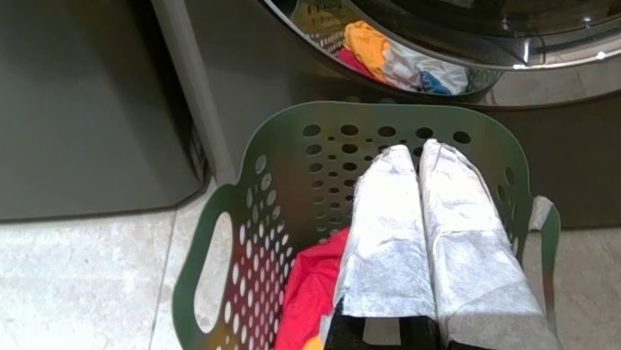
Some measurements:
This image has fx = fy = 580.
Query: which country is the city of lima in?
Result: peru
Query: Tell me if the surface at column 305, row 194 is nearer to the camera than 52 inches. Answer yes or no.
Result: Yes
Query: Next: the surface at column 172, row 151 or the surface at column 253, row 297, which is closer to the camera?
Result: The surface at column 253, row 297
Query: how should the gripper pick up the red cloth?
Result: pinch a fold and lift gently
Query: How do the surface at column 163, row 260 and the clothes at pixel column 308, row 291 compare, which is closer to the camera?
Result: The clothes at pixel column 308, row 291
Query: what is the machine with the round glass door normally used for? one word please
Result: laundry
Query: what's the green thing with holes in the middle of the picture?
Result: it's a plastic laundry basket.
